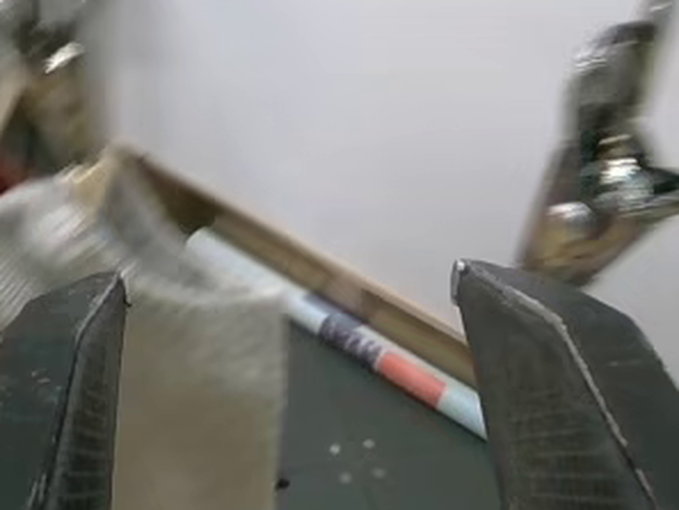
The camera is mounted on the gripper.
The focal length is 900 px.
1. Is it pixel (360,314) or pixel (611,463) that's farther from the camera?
pixel (360,314)
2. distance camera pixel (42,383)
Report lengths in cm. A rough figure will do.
7 centimetres
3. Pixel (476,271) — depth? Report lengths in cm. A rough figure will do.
11 centimetres
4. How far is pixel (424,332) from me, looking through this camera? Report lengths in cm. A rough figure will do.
123 centimetres
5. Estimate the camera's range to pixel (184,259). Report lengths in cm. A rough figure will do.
20 centimetres
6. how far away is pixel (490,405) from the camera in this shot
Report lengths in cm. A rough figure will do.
10 centimetres
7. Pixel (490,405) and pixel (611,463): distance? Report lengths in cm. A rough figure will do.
3 centimetres
